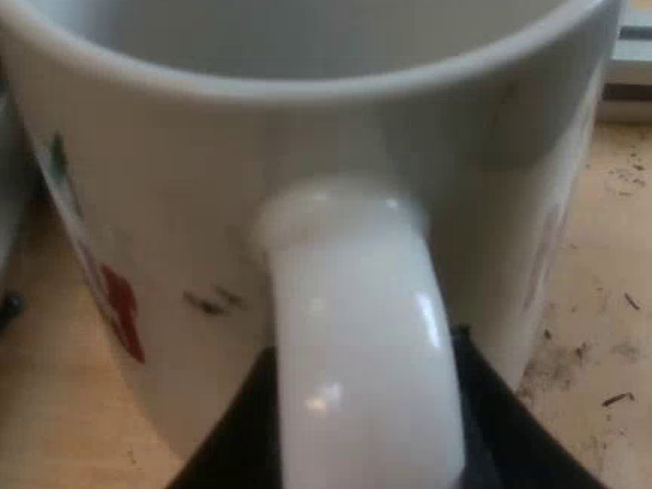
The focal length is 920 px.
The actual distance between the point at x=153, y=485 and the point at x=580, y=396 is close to 12.8 cm.
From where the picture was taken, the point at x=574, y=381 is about 28.1 cm away.
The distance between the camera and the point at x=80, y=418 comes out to 28.3 cm.
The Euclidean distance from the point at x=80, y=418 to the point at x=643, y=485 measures 16.5 cm.
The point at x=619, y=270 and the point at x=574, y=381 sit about 4.7 cm from each other.
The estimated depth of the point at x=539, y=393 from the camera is 27.9 cm.
